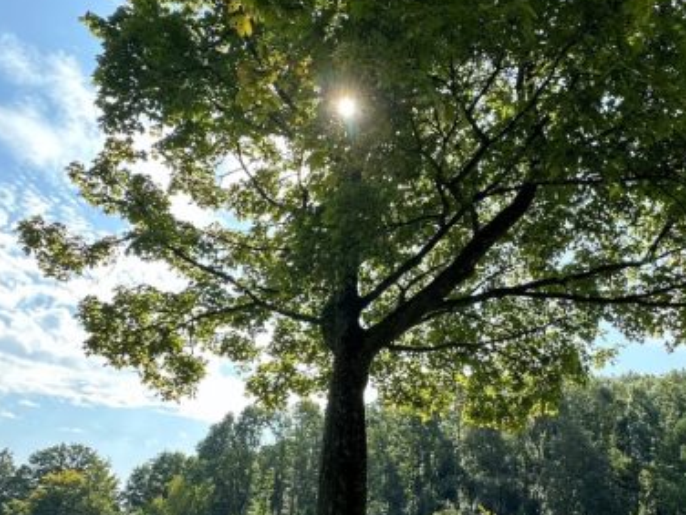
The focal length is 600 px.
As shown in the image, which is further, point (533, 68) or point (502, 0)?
point (533, 68)

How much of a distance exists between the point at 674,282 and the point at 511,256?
14.0ft

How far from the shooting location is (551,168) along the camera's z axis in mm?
7372

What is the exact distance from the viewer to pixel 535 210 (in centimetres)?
1219

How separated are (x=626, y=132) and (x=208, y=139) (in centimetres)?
915

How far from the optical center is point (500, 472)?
76.9 metres

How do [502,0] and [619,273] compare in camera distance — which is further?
[619,273]

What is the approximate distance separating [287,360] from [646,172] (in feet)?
39.2

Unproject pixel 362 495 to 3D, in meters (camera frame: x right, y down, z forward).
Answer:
(0.35, 4.19, 10.36)

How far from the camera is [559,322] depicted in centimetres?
1441

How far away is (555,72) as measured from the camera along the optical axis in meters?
7.33

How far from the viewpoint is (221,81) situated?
1035cm

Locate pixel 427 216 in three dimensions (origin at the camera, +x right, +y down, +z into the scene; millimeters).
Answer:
(1306, -622, 9040)

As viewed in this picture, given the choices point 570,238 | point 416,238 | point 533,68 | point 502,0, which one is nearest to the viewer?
point 502,0

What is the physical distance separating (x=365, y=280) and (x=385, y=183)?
7030 millimetres

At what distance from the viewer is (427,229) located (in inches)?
398

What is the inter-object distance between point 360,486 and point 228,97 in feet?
23.2

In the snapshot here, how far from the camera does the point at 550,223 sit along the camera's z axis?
463 inches

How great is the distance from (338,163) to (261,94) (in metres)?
1.32

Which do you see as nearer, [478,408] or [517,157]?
[517,157]

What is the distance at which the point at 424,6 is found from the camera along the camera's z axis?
5385mm

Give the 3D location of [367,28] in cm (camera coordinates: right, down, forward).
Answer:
(25, -216, 573)

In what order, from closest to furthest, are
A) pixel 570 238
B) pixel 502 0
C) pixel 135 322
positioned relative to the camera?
pixel 502 0, pixel 570 238, pixel 135 322
